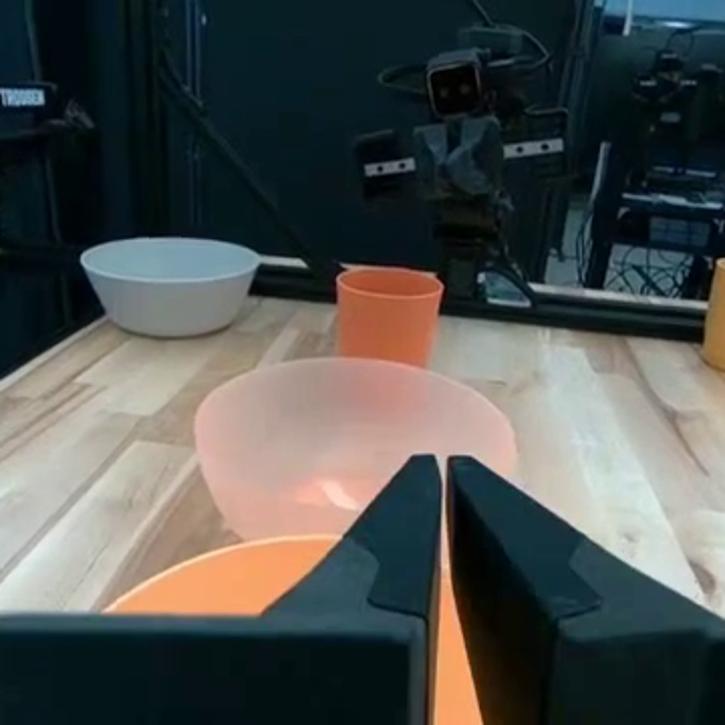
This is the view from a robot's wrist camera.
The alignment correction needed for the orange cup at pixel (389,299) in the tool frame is 0.3 centimeters to the left and 6.5 centimeters down.
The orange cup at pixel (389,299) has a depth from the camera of 47.7 centimeters.
